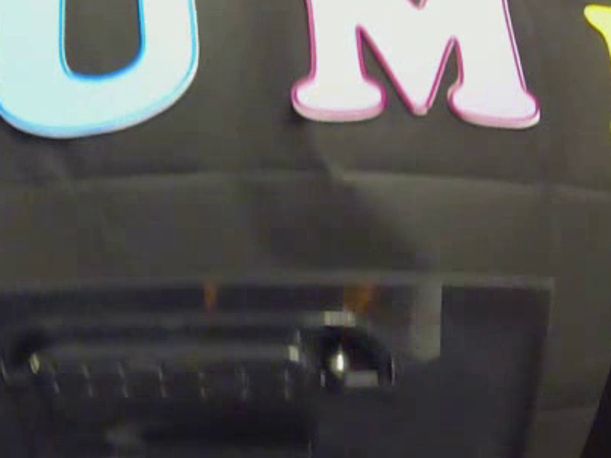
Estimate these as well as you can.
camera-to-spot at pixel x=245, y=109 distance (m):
0.590
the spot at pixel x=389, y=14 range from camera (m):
0.605
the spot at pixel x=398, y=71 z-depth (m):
0.612
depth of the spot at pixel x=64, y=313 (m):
0.217
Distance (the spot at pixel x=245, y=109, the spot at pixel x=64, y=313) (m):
0.432
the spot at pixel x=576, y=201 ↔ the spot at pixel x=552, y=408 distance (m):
0.363
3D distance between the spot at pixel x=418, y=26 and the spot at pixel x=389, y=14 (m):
0.042
